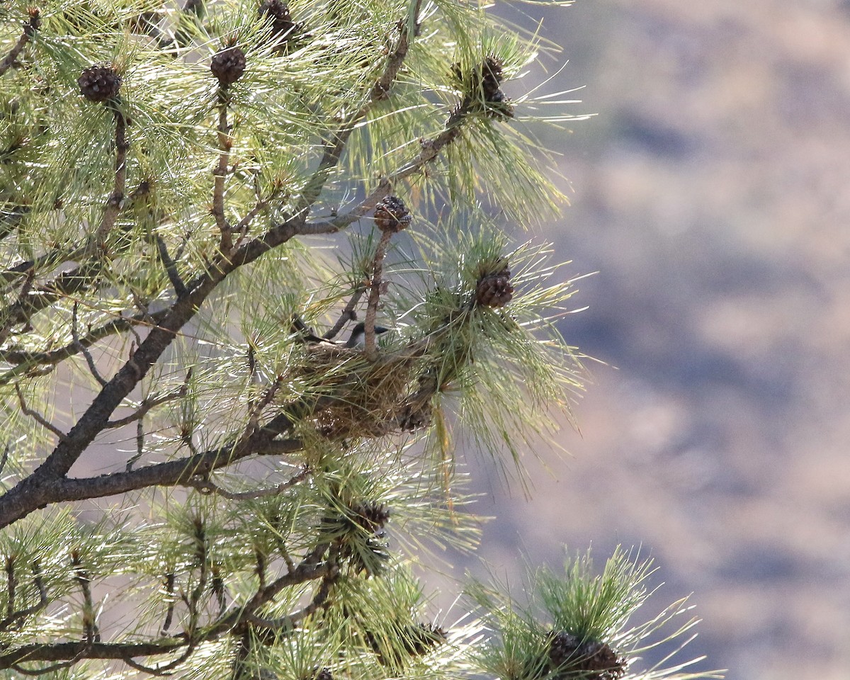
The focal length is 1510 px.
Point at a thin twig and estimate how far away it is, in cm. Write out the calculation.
Pixel: (222, 171)
Edge pixels: (222, 85), (222, 251)
Apparent span = 251 - 85 = 166 px
Physical span: about 23.9 cm
Distance from the camera = focal length * physical span / apparent span = 1510 * 23.9 / 166 = 217.4 cm
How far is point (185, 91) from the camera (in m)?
2.124
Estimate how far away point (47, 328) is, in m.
2.894
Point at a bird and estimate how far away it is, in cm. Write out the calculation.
Pixel: (328, 341)
Edge pixels: (292, 330), (388, 330)
Apparent span = 388 - 292 = 96 px
Physical span: about 14.3 cm
Distance from the camera = focal length * physical span / apparent span = 1510 * 14.3 / 96 = 224.9 cm
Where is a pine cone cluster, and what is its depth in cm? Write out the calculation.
Pixel: (354, 535)
Edge pixels: (352, 504), (373, 574)
Apparent span = sqrt((373 - 352)^2 + (574 - 504)^2) = 73 px
Physical span: about 11.6 cm
Distance from the camera = focal length * physical span / apparent span = 1510 * 11.6 / 73 = 239.9 cm
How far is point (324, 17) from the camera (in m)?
2.390
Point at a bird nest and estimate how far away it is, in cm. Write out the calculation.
Pixel: (354, 390)
Edge pixels: (301, 392), (415, 384)
Apparent span = sqrt((415 - 301)^2 + (392 - 384)^2) = 114 px
Physical span: about 16.6 cm
Distance from the camera = focal length * physical span / apparent span = 1510 * 16.6 / 114 = 219.9 cm
